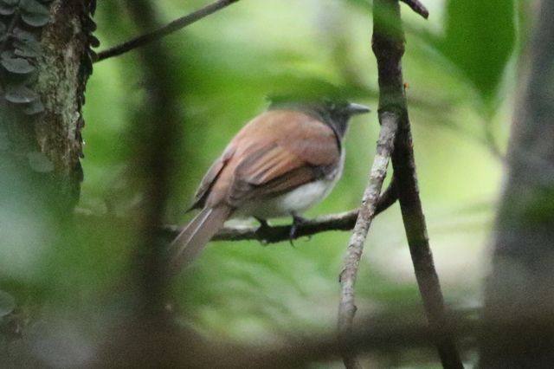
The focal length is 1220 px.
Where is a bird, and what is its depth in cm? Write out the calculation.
Position in the image: (269, 170)
Opposite edges: (170, 251), (359, 104)
Span in pixels = sqrt((359 - 170)^2 + (251 - 104)^2) = 239 px
Physical span: about 16.0 cm
Depth = focal length * physical span / span in pixels = 1220 * 16.0 / 239 = 81.7 cm
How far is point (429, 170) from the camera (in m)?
0.892
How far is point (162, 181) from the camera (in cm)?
30.9
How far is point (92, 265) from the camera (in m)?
0.310
